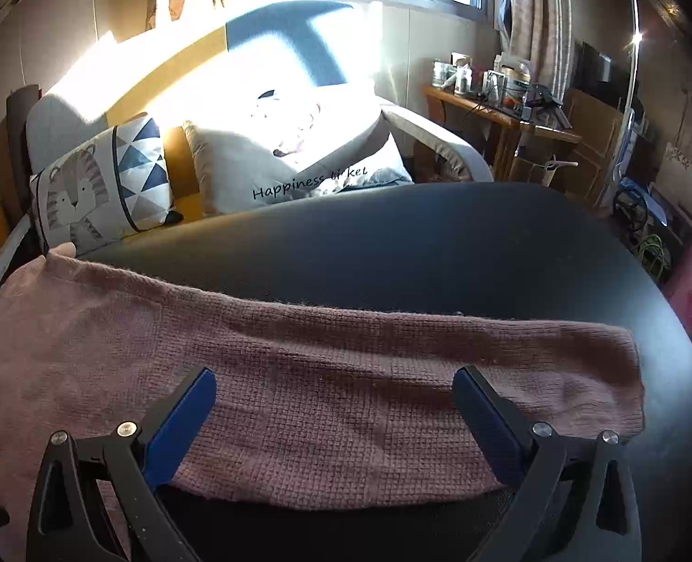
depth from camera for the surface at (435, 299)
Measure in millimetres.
The depth is 185 mm.

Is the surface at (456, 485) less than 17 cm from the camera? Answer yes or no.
yes

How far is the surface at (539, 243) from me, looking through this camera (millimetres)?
Roughly 240 mm from the viewpoint.

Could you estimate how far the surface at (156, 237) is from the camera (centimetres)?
Maybe 23 cm.

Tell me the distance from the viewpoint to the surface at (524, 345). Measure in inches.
Roughly 6 in from the viewpoint.

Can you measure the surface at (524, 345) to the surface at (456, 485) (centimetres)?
Roughly 9 cm in a straight line.

